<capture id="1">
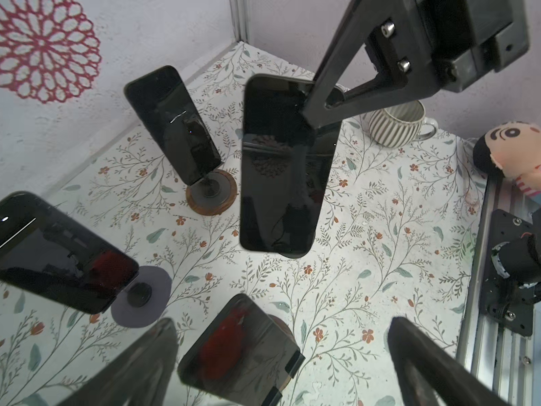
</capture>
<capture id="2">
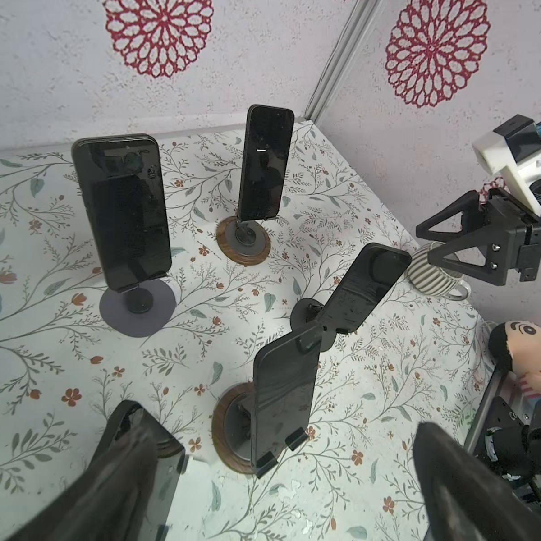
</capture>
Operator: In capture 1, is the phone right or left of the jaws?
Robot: Left.
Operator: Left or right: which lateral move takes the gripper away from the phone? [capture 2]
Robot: Right.
